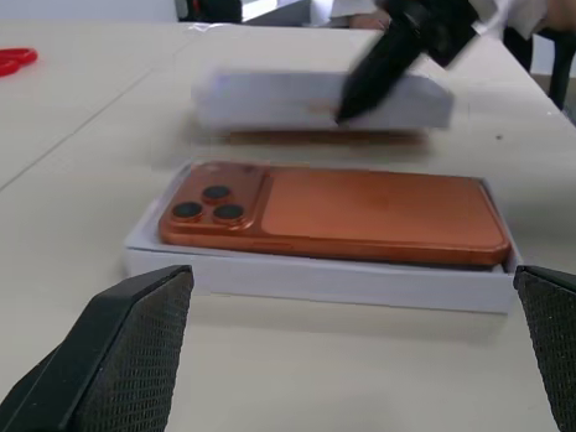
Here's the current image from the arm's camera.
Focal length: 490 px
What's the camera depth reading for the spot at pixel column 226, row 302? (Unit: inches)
approximately 8.7 in
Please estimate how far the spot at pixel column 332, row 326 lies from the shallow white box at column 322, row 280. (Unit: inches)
approximately 0.8 in
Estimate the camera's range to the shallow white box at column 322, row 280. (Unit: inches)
approximately 8.5 in
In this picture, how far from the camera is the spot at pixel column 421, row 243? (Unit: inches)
approximately 8.4 in
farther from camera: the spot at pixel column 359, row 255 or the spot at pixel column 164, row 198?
the spot at pixel column 164, row 198
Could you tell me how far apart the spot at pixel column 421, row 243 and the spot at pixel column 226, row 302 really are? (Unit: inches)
approximately 3.6 in
